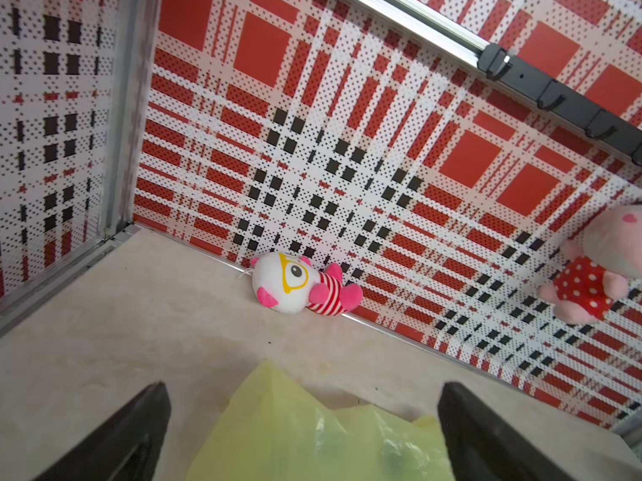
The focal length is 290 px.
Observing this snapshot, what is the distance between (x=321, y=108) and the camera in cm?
44.9

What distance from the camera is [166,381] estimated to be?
0.328 m

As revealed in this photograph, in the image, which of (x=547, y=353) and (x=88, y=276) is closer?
(x=88, y=276)

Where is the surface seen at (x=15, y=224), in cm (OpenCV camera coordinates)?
(-38.1, -1.8, 32.9)

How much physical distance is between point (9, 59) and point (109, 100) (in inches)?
6.08

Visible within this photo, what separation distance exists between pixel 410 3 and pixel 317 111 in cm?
17.1

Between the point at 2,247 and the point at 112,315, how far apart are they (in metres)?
0.149

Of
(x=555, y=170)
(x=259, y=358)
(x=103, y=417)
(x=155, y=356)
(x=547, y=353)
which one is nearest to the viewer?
(x=103, y=417)

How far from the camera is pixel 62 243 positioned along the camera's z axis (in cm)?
42.9

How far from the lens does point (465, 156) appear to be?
0.483 m

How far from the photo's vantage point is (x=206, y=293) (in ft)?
1.503

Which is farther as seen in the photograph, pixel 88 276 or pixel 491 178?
pixel 491 178

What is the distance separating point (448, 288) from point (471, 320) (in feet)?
0.333

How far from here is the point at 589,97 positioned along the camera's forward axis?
43.5cm

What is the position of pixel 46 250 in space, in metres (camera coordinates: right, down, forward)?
(-0.409, 0.014, 0.398)

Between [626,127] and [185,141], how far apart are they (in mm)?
649

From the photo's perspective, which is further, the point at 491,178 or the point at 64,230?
the point at 491,178

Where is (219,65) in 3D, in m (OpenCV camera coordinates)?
(-0.155, -0.248, 0.419)

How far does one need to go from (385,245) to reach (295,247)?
0.178m

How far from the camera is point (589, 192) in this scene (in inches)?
19.85

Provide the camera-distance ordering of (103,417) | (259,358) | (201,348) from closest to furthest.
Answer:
(103,417) → (201,348) → (259,358)

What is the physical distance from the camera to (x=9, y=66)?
0.256 m

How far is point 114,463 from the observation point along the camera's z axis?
0.068 m
